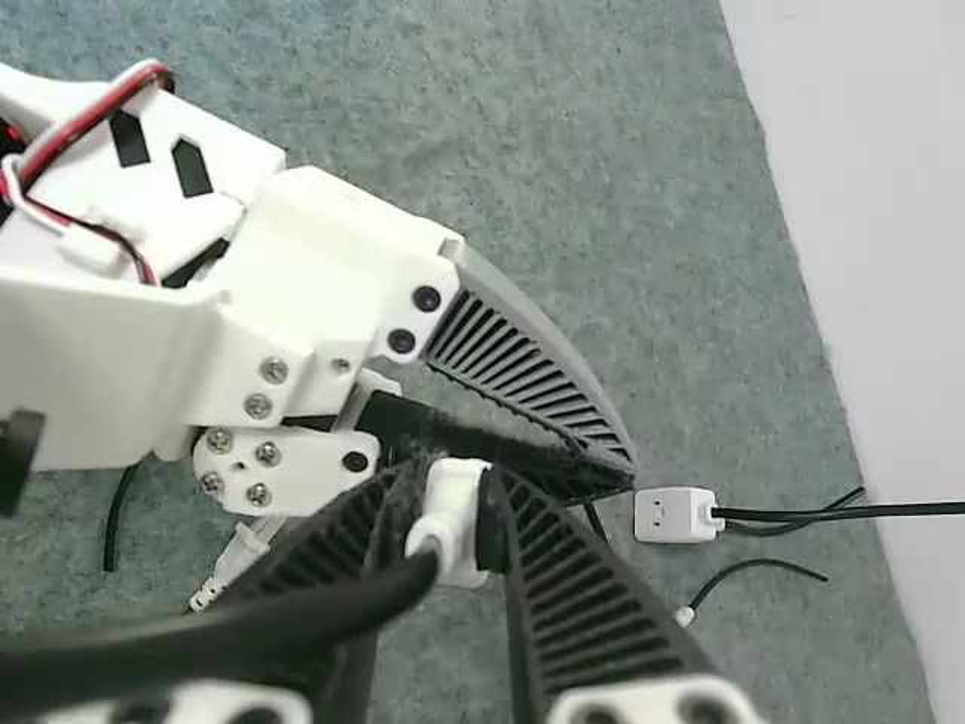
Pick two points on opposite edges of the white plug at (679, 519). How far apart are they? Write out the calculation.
True span ≈ 2.9 cm
Endpoints: (679, 487), (679, 542)
Span in pixels = 542 − 487 = 55 px
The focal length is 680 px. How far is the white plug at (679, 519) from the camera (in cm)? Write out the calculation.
Distance from the camera = focal length × true span ÷ span in pixels = 680 × 2.9 ÷ 55 = 35.9 cm
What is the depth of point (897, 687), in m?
0.479
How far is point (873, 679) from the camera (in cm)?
47.0
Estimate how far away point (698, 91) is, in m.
0.528
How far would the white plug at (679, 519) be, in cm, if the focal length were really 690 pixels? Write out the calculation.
Distance from the camera = focal length × true span ÷ span in pixels = 690 × 2.9 ÷ 55 = 36.4 cm
